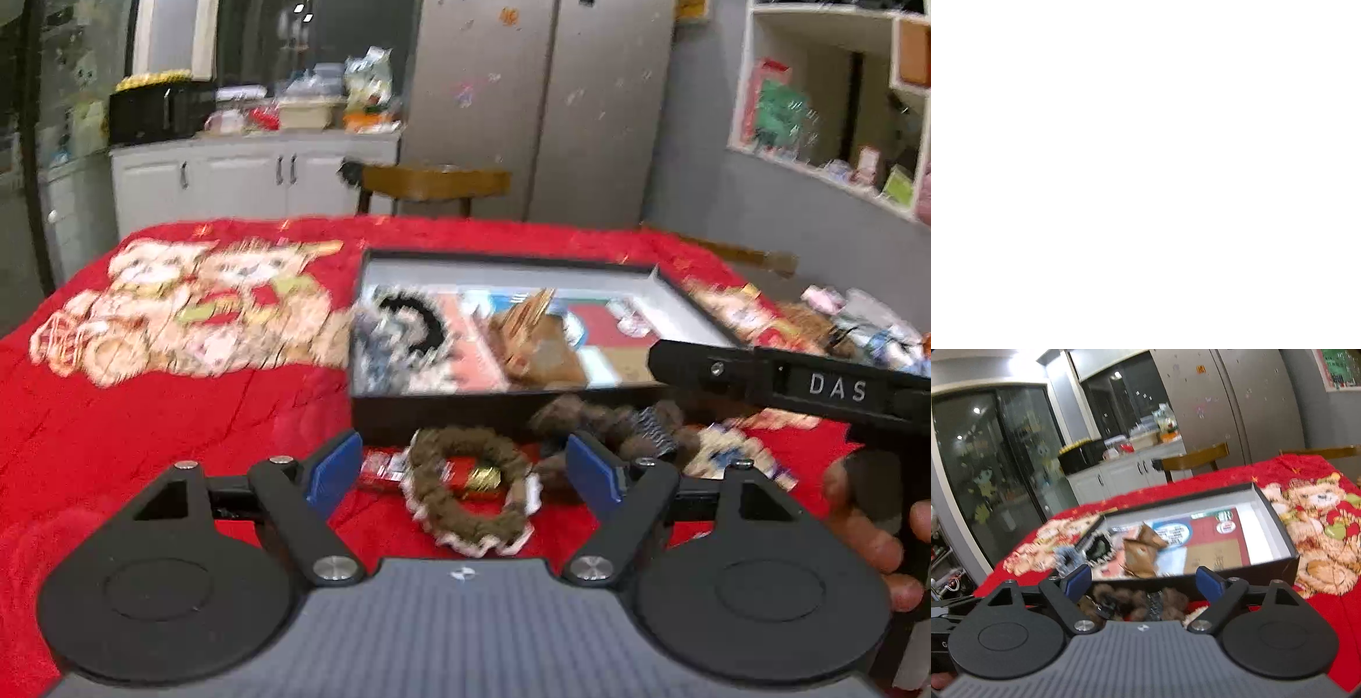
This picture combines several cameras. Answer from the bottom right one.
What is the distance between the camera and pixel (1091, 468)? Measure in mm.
About 2014 mm.

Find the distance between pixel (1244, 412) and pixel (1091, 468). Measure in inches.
About 61.2 in.

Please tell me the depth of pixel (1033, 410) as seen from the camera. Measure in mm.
About 1870 mm.

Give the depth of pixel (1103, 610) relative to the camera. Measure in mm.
About 191 mm.

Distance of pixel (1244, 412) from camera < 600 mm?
No.

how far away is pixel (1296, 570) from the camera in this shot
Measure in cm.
About 14.8 cm.

